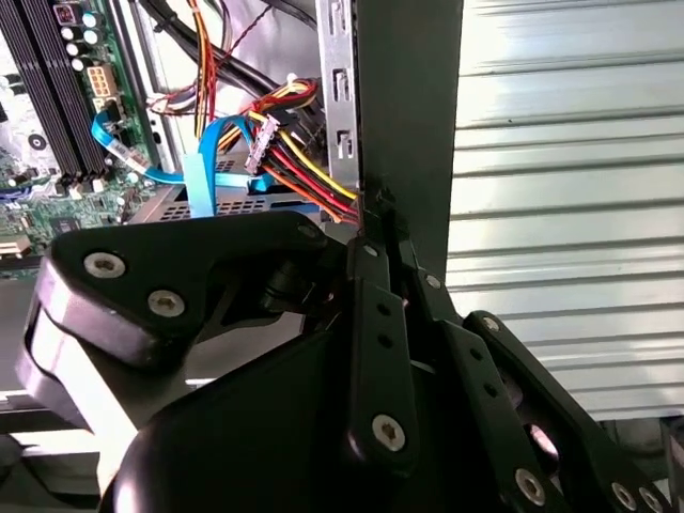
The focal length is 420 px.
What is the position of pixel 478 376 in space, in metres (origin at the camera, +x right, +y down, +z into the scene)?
(0.028, 0.025, 0.086)

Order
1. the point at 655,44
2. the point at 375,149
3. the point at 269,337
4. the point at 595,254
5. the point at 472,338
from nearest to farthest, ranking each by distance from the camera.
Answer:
the point at 472,338 < the point at 375,149 < the point at 269,337 < the point at 655,44 < the point at 595,254

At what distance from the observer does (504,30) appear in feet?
0.968

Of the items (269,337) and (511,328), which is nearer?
(269,337)

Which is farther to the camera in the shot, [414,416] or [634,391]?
[634,391]

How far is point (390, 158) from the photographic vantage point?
0.536 ft

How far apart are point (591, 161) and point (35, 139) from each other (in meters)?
0.435

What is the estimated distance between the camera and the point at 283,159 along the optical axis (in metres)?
0.155

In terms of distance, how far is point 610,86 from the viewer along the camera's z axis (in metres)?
0.316

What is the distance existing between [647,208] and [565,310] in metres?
0.121

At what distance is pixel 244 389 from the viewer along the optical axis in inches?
2.69

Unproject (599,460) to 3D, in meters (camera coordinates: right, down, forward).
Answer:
(0.052, 0.041, 0.084)

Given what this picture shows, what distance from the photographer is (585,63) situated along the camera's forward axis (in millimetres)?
307

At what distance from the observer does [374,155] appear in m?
0.163

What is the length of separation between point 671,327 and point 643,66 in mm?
284

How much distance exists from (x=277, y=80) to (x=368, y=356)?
27.3 centimetres

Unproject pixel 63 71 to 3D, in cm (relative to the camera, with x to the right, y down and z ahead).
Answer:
(-18.5, -12.3, 28.0)

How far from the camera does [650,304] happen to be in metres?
0.426

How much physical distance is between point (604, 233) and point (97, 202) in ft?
1.437

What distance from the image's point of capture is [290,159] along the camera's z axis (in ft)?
0.518

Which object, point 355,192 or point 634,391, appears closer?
point 355,192

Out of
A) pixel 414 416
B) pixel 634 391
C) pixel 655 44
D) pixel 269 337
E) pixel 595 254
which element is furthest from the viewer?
pixel 634 391

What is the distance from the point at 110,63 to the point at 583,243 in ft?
1.352
